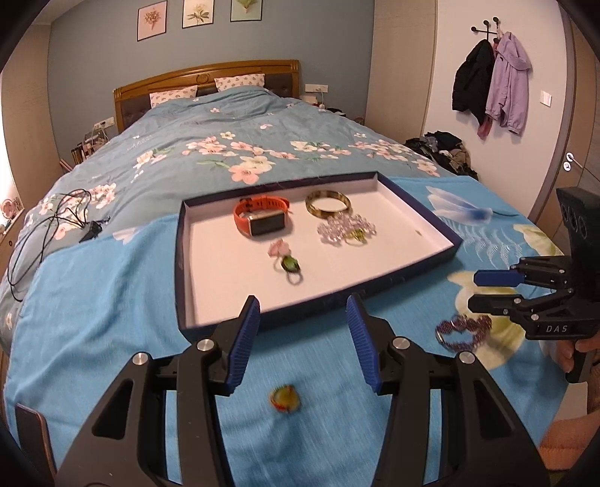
Work out how far the surface at (x=445, y=164) is from the camera's viewpoint. (in metres)
Answer: Approximately 1.31 m
What's the camera depth reading for the surface at (x=147, y=113)? (in metres)
Answer: Approximately 1.33 m
Which sits closer to the camera, the surface at (x=407, y=71) or the surface at (x=459, y=268), in this frame?
Answer: The surface at (x=459, y=268)
